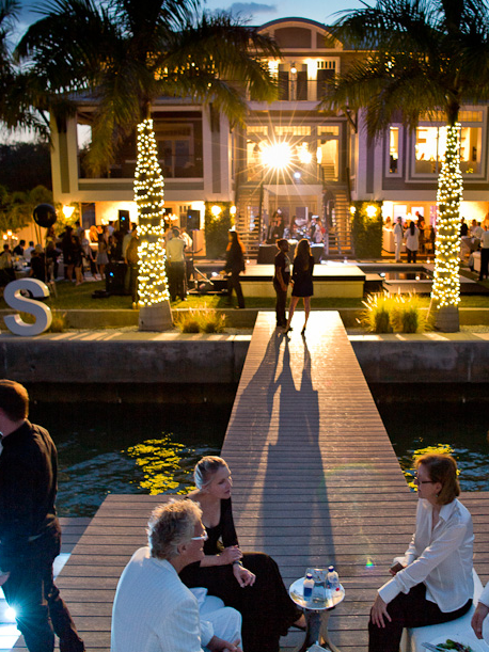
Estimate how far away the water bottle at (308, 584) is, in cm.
317.4
